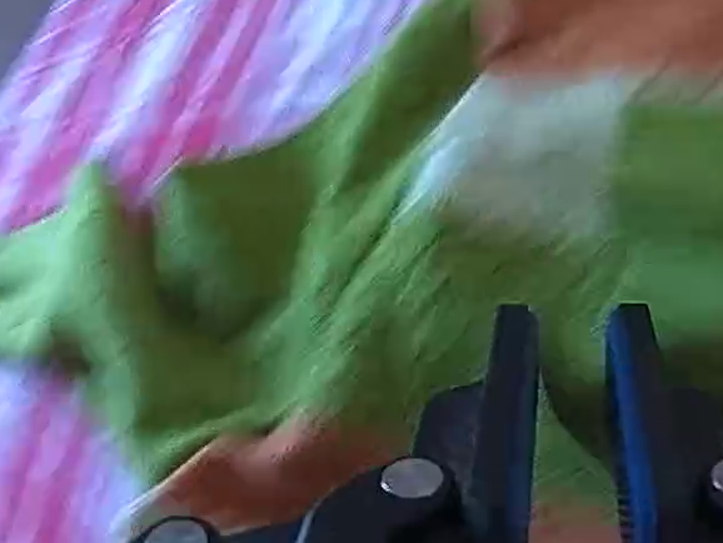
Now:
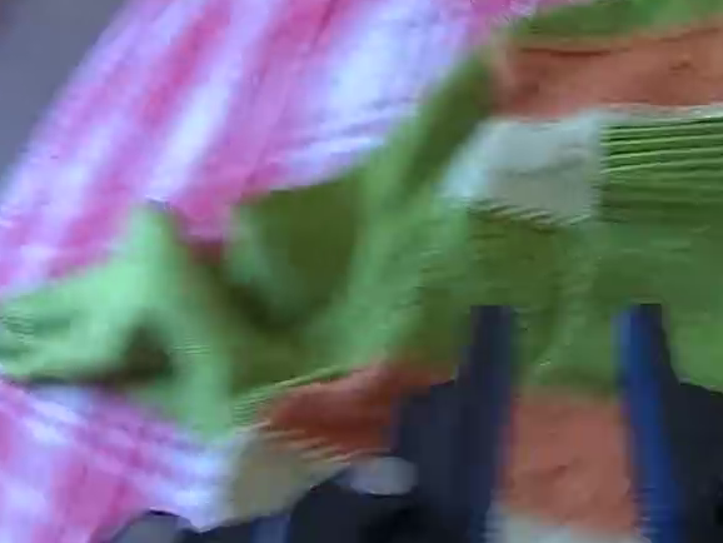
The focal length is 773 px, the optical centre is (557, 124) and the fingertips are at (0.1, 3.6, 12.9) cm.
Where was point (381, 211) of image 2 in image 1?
[336, 193]
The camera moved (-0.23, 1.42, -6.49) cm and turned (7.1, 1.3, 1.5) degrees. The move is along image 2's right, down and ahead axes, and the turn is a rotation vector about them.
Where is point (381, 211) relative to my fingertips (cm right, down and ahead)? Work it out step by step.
Match in image 1: (336, 193)
Lens distortion: small
Without the rotation = (336, 193) rotated by (-7.1, -1.3, -1.5) degrees = (316, 298)
Disparity in y = 298 - 211 = 87 px
Pixels from centre = 298 - 124 = 174 px
Depth = (focal length × move down - pixels from centre × move ahead) / disparity = (773 × 1.42 - 174 × (-6.49)) / 87 = (1097.66 - (-1129.26)) / 87 = 2226.92 / 87 = 25.6 cm
Right of the camera ≈ -6.0 cm
Down from the camera ≈ 3.0 cm
Offset = (right, down, depth) - fingertips = (-6.0, 3.0, 25.6) - (0.1, 3.6, 12.9) = (-6.1, -0.6, 12.7) cm
If I closed now, would that point be between the fingertips? no
